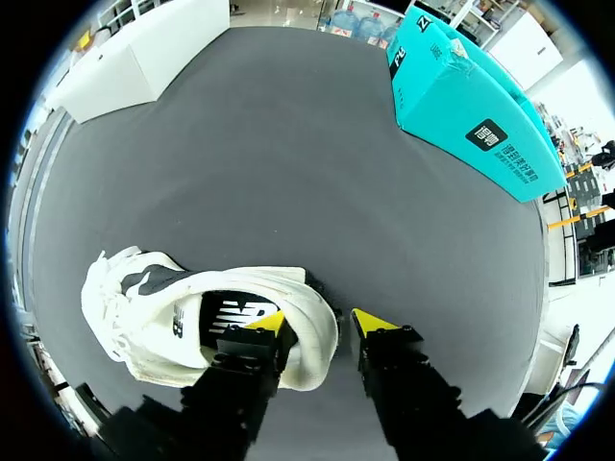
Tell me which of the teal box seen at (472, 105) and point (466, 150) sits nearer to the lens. teal box seen at (472, 105)
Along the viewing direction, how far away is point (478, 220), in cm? 25.5
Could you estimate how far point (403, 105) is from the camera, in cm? 23.1
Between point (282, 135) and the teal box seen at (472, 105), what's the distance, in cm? 24.7
